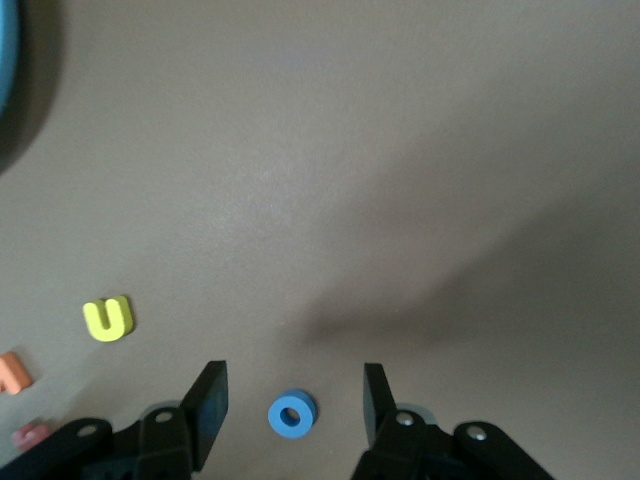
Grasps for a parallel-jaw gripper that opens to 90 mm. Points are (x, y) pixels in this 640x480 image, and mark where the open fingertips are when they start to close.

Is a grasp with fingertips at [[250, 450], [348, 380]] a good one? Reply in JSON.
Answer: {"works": true}

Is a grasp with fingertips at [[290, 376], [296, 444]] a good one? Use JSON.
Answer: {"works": true}

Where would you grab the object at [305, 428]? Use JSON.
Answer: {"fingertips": [[255, 393], [332, 427]]}

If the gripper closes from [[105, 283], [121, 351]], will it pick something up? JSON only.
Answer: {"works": true}

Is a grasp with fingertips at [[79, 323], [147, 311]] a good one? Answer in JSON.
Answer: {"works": true}

